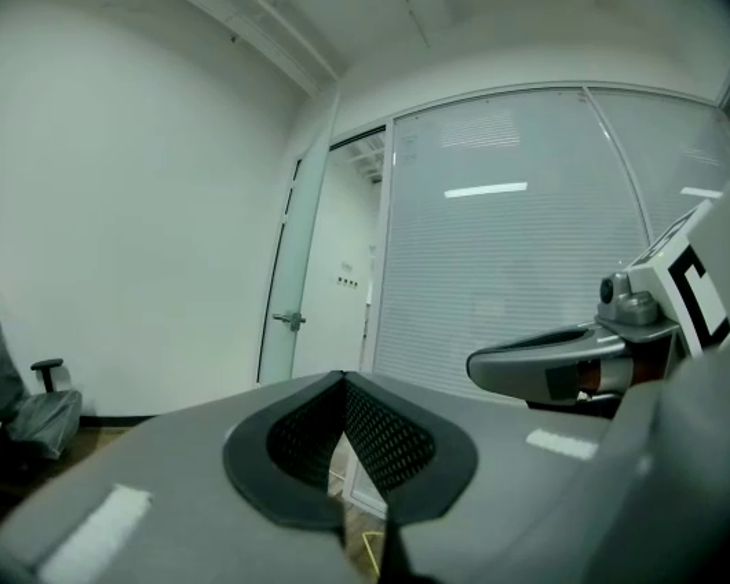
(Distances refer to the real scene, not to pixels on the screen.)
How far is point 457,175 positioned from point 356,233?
0.585 metres

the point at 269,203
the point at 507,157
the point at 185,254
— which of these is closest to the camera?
the point at 507,157

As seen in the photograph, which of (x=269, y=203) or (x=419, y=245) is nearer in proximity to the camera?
(x=419, y=245)

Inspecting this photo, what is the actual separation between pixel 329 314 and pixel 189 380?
103.5 cm

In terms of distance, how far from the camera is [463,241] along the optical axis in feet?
2.637

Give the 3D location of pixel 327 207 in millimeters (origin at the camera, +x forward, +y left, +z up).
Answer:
(1242, 235, 542)

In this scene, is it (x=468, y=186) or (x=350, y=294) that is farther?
(x=350, y=294)

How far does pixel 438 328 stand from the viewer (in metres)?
0.810

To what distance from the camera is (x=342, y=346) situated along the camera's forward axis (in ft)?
3.438

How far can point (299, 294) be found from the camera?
0.693 m

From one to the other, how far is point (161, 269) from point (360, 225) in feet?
3.906

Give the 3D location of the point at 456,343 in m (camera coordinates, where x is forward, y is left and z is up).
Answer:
(0.772, -0.353, -0.200)

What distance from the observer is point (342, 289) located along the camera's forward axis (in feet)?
3.584

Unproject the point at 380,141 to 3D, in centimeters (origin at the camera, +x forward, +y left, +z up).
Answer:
(111.1, -11.9, 93.3)

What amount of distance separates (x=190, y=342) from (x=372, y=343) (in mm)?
1124

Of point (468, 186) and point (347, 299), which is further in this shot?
point (347, 299)

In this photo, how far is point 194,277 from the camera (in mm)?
1039

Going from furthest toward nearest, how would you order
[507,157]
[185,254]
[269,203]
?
[269,203]
[185,254]
[507,157]

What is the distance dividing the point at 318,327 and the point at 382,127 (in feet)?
4.228

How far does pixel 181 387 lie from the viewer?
3.174 ft

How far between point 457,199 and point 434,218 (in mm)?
134

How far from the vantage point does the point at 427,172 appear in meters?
0.907

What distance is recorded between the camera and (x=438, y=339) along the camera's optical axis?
2.637 feet
